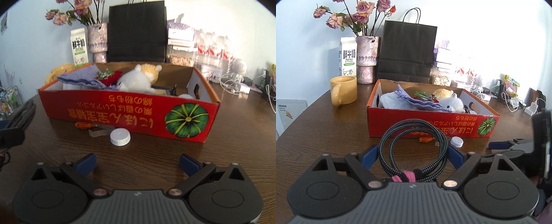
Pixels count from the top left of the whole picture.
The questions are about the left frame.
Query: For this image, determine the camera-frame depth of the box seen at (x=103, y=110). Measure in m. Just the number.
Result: 0.187
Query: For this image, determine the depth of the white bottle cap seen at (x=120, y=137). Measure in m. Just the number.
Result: 0.181
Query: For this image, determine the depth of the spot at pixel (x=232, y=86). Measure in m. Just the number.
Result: 0.390
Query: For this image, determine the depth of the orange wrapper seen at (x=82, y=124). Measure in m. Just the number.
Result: 0.206
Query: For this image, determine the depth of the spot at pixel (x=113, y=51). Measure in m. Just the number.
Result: 0.506
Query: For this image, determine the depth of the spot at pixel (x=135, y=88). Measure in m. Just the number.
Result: 0.193
